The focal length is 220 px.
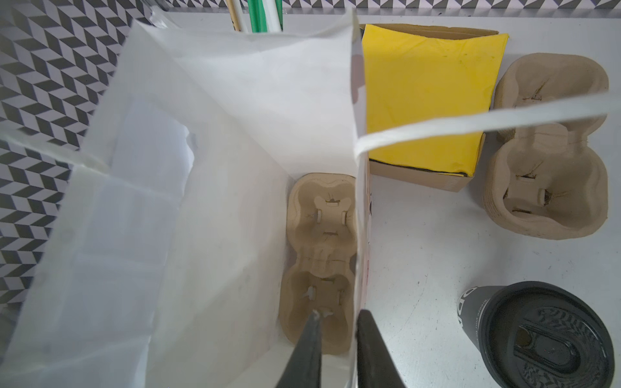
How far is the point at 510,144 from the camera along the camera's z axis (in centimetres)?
25.7

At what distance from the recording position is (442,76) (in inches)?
12.47

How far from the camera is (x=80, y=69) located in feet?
1.57

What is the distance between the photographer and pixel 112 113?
0.10 metres

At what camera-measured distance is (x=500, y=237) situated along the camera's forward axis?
29.1 cm

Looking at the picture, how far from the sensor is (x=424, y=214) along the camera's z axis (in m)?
0.32

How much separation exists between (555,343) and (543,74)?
298 millimetres

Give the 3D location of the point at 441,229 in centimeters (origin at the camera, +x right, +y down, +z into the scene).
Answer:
(15.9, 3.4, 30.8)

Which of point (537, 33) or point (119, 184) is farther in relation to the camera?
point (537, 33)

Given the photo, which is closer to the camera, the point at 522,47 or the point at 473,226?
the point at 473,226

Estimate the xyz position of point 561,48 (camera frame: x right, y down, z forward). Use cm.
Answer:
(35.8, -22.8, 33.7)

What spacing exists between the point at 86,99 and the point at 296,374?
743mm

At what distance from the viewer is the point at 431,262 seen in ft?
0.99

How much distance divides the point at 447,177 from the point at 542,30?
0.31m

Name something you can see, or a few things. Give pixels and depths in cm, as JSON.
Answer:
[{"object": "box", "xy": [427, 100], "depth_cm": 31.4}, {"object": "coffee cup", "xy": [474, 315], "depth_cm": 21.6}, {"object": "carrier", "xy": [319, 251], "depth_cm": 26.4}]

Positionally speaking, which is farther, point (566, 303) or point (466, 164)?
point (466, 164)

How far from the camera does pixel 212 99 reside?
0.15 meters

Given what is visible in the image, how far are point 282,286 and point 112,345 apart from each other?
173 millimetres
